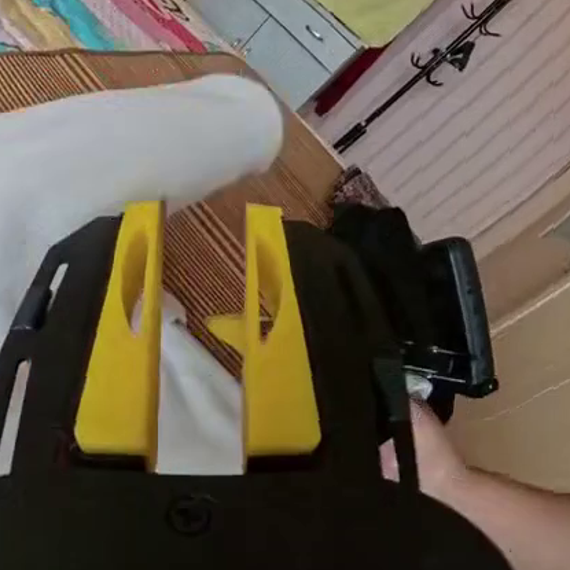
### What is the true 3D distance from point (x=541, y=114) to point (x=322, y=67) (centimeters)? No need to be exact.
Approx. 149cm.

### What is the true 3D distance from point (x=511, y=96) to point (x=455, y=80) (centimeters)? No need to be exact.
Approx. 39cm.

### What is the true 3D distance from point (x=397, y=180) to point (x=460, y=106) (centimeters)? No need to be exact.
Approx. 63cm.

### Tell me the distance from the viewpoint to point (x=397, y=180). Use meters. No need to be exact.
Approx. 2.49m.

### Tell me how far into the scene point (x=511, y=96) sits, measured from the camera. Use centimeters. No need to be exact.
Approx. 205cm.

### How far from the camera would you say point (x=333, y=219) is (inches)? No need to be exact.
Approx. 31in.

